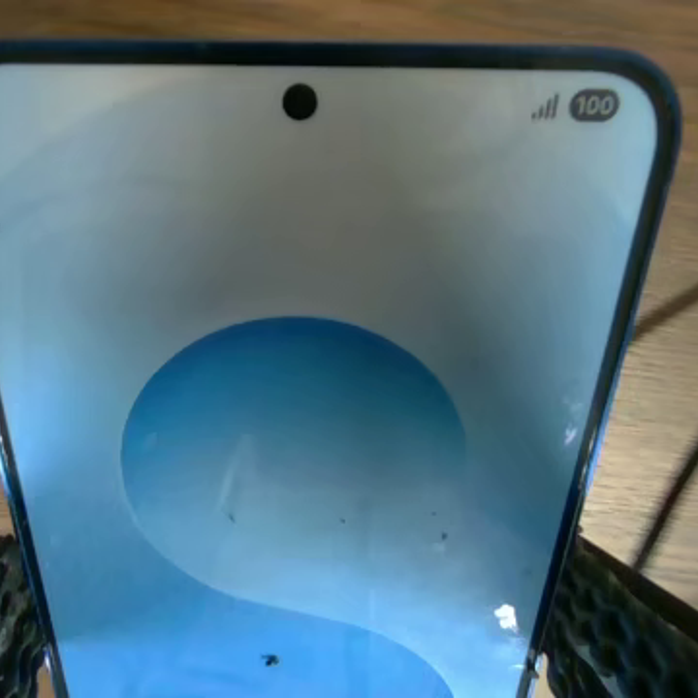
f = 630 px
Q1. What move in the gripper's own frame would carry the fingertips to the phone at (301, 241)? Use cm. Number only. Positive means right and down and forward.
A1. (0.1, -5.3, -0.6)

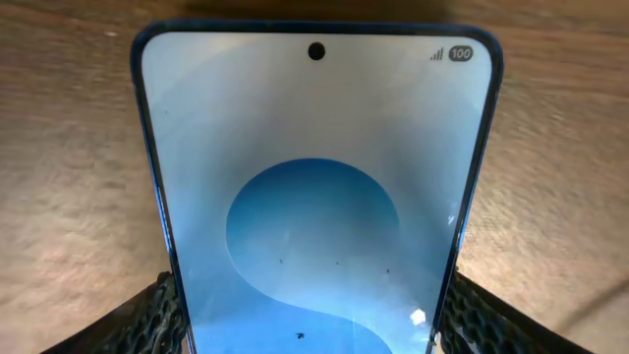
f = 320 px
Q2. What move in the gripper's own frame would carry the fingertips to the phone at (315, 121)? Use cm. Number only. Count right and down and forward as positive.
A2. (0.1, -5.4, -0.7)

